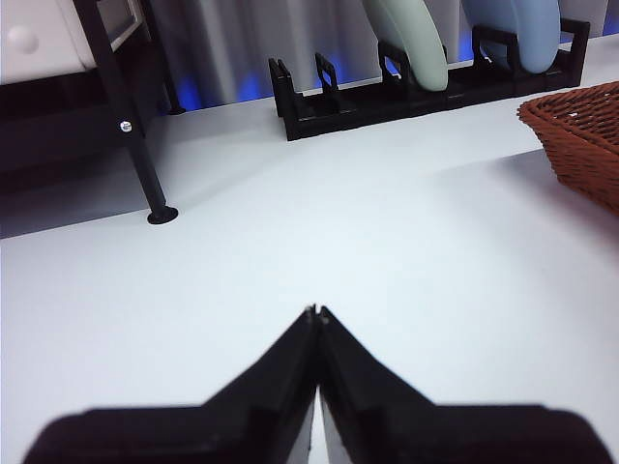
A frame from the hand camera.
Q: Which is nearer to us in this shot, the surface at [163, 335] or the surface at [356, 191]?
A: surface at [163, 335]
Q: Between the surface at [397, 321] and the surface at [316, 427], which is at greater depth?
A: surface at [397, 321]
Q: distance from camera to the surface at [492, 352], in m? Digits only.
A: 0.246
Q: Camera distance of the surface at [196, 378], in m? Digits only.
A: 0.257
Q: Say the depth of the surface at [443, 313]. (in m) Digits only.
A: 0.275
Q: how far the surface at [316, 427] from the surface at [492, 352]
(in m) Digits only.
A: 0.106
